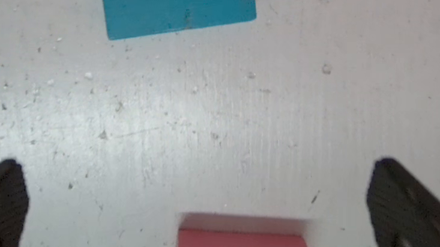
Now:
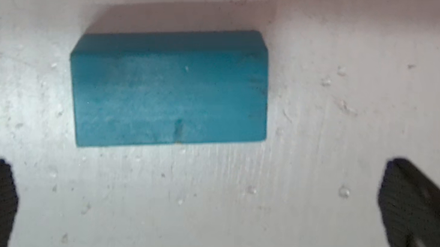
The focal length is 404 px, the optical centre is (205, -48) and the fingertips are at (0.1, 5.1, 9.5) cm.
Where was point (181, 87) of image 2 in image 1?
out of view
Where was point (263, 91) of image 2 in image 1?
out of view
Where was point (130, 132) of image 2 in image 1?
[150, 24]
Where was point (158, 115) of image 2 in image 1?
[170, 11]
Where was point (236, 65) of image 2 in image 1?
out of view
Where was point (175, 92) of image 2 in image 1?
out of view
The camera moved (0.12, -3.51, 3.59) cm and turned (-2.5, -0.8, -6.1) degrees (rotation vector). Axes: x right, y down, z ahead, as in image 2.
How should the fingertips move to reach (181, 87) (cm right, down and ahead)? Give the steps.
Same point in image 1: out of view, so can't triangulate
Depth ≈ 12.3 cm
Right of the camera ≈ -0.7 cm
Down from the camera ≈ 3.8 cm
Offset = (right, down, depth) − fingertips = (-0.7, 3.8, 12.3) − (0.1, 5.1, 9.5) = (-0.8, -1.3, 2.8) cm
Between the fingers? no
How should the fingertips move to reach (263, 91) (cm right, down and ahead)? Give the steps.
Same point in image 1: out of view, so can't triangulate
Depth ≈ 12.4 cm
Right of the camera ≈ 1.8 cm
Down from the camera ≈ 4.0 cm
Offset = (right, down, depth) − fingertips = (1.8, 4.0, 12.4) − (0.1, 5.1, 9.5) = (1.7, -1.1, 2.9) cm
Between the fingers? no
